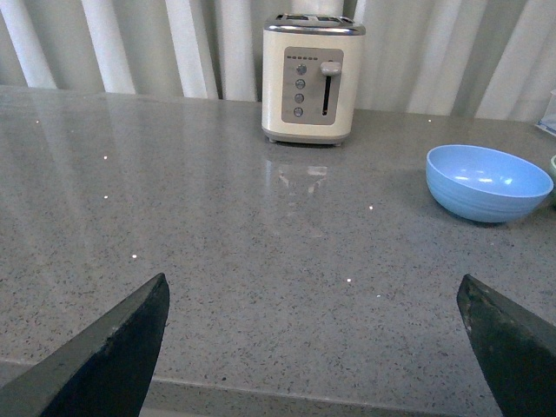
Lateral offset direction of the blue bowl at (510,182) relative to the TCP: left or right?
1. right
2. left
1.
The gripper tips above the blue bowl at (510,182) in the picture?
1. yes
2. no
2.
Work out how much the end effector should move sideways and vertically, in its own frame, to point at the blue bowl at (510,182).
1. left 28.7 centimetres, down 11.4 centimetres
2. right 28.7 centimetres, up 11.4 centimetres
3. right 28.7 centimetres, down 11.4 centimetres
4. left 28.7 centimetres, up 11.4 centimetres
3.
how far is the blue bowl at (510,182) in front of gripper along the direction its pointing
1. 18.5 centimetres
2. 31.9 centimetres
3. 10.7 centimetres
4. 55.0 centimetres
2.
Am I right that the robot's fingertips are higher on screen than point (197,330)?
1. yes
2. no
1.
